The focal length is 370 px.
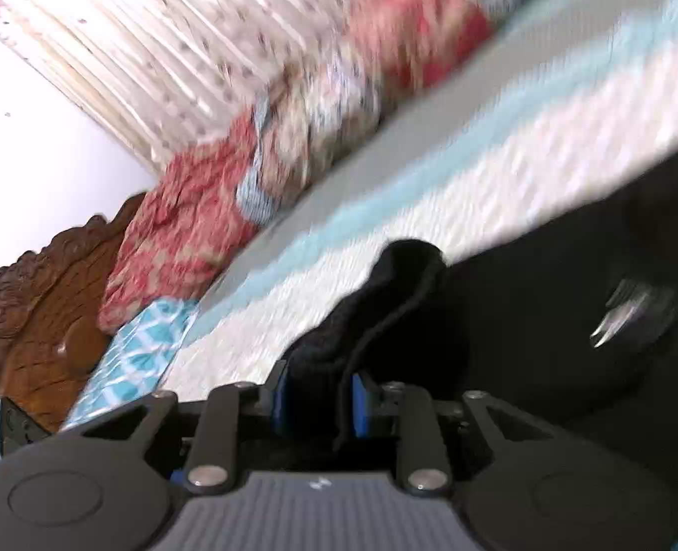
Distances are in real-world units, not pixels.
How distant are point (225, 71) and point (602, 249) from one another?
4.530ft

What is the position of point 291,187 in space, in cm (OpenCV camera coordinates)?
(-9.6, -18.1, 74.6)

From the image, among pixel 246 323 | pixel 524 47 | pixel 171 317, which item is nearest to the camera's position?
pixel 524 47

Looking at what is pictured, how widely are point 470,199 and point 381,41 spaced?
1.321 ft

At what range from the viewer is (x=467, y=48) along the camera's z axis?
525mm

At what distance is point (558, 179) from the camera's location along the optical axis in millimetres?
251

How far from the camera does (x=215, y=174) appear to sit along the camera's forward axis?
3.579 feet

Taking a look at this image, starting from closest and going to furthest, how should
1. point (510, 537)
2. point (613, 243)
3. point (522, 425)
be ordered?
1. point (510, 537)
2. point (522, 425)
3. point (613, 243)

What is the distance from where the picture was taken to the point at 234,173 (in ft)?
3.390

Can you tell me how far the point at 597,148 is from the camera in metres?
0.230

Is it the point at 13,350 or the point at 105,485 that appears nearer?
the point at 105,485

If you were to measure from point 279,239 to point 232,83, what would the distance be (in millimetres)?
852

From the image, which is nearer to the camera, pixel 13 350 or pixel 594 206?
pixel 594 206

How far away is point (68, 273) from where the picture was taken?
3.346 feet

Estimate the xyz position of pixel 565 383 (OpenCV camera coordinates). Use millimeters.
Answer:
(110, 51, 151)

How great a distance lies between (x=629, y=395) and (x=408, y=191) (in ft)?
1.238

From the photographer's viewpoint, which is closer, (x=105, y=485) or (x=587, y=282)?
(x=105, y=485)

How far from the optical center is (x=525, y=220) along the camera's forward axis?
0.262 m

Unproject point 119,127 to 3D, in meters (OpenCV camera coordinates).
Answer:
(-0.971, -0.672, 1.369)

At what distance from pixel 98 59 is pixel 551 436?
5.884 ft

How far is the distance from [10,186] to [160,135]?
2.307 ft

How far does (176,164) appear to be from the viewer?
121.7cm

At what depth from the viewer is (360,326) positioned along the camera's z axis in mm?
133
